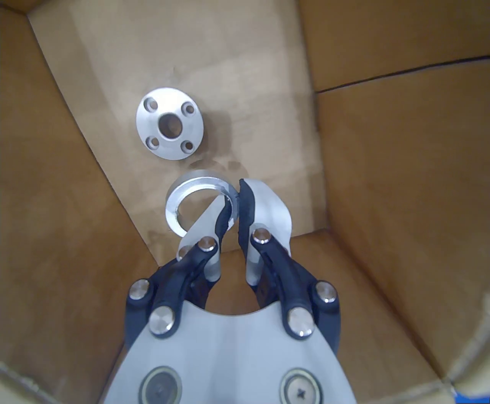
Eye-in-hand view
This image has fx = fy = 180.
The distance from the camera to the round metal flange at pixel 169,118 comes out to 156 mm.
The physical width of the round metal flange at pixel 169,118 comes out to 54 mm.
